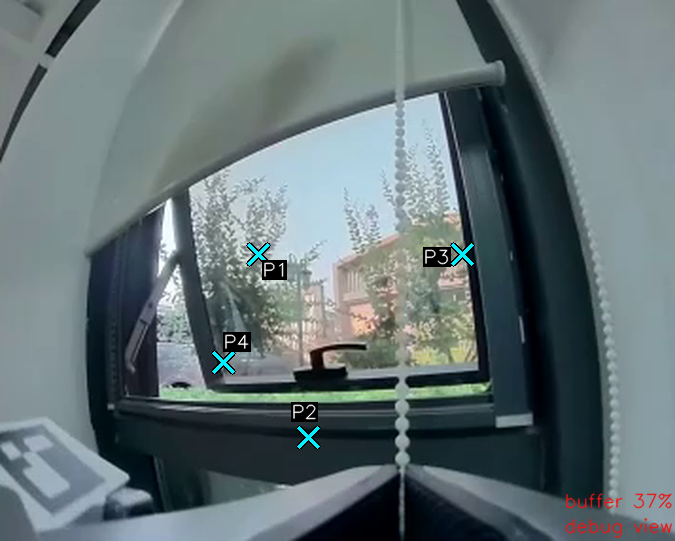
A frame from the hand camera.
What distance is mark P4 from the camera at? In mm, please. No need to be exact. The camera is 670 millimetres from mark P4.
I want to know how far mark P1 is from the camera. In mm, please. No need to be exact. I'd estimate 630 millimetres.
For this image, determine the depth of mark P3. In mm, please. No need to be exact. It's about 437 millimetres away.
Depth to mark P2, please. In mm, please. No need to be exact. 283 millimetres.
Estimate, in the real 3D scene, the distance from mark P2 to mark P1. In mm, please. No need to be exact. About 430 millimetres, straight-line.
